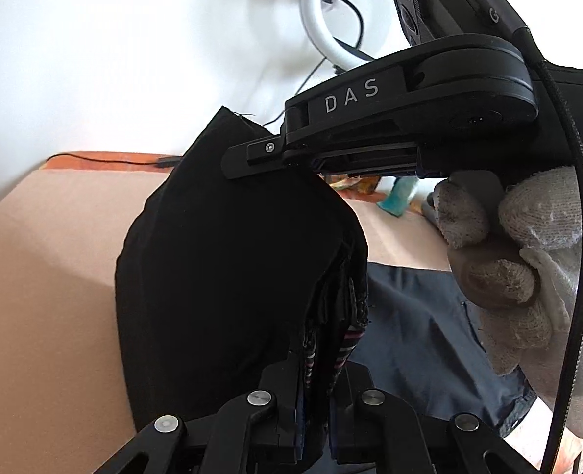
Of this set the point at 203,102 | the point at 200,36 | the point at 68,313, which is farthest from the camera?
the point at 203,102

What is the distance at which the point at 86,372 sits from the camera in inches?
6.78

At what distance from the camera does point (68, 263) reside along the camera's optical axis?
0.835 feet

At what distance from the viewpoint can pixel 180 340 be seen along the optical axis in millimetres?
149

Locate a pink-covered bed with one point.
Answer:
[28, 278]

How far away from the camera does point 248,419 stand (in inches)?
2.65

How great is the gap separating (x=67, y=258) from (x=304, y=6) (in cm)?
46.2

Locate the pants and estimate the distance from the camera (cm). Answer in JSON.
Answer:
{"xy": [233, 254], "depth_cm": 14.4}

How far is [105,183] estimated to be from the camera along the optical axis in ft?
1.316

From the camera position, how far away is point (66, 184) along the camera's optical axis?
0.373m

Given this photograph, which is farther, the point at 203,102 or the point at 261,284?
the point at 203,102

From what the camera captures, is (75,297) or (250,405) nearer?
(250,405)

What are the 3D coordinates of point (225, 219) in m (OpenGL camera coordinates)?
(-0.033, 0.009, -0.150)

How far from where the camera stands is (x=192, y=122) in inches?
20.61

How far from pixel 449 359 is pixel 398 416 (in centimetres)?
26.5

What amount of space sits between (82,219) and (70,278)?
0.110 m

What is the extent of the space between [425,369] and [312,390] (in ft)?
0.699

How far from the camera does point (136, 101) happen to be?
47.0 cm

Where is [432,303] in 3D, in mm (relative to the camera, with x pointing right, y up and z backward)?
(171, -79, -329)
